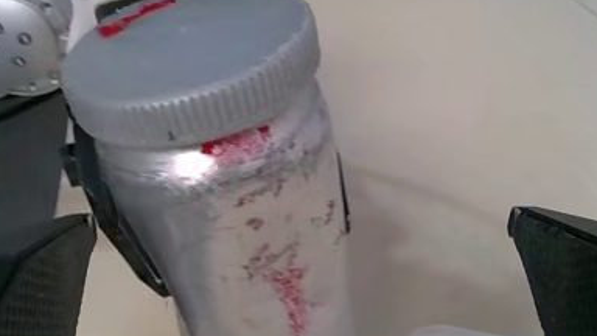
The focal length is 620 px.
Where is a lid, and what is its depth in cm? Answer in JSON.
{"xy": [196, 64], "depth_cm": 10.7}
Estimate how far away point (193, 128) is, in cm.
10.3
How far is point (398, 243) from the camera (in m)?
0.306
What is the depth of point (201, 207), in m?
0.113
